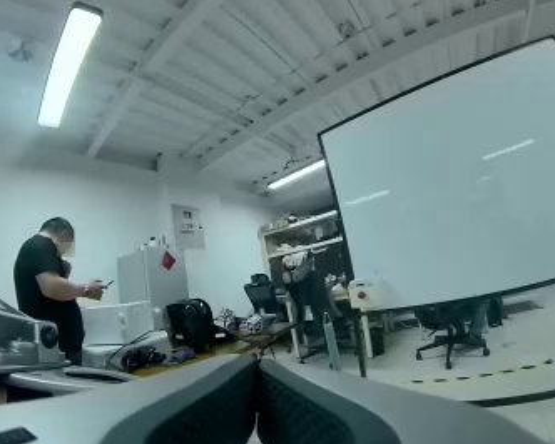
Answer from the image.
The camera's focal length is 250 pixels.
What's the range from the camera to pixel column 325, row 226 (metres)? Roughly 4.25 meters.
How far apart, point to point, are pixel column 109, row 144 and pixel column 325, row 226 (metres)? Looks like 3.40 meters.
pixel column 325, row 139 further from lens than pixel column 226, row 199 Nope.
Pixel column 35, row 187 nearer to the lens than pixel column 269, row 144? Yep.
